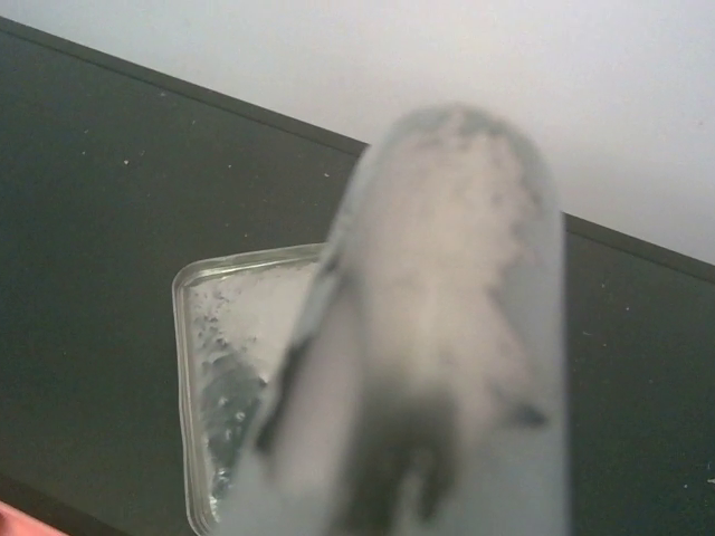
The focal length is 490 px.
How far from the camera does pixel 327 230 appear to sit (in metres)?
0.399

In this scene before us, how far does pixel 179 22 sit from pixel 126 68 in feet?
0.292

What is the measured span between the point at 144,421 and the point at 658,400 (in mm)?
343

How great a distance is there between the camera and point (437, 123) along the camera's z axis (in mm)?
427

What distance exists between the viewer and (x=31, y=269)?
0.366m

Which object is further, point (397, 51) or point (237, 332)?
point (397, 51)

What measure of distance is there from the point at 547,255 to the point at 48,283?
15.04 inches

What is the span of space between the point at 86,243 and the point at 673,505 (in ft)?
1.462

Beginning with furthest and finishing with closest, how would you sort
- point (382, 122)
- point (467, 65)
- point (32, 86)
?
point (32, 86)
point (382, 122)
point (467, 65)

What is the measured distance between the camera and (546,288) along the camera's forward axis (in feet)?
1.217

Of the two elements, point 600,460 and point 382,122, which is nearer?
point 600,460

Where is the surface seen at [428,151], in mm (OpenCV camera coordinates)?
(64, -104, 427)

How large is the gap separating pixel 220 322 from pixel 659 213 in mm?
369

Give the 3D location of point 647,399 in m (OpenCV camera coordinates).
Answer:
(0.203, 0.092, 0.325)

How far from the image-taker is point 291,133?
1.533ft

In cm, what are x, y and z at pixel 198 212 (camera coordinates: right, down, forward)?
(-12.9, -4.5, 40.4)

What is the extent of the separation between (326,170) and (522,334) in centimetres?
22.3

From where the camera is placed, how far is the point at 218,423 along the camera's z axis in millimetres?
301

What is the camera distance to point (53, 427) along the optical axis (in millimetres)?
302

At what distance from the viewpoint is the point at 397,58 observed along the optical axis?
39.9 cm

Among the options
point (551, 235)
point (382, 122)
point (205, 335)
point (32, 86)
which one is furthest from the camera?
point (32, 86)

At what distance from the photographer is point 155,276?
0.368m

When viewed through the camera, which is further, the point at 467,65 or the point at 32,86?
the point at 32,86
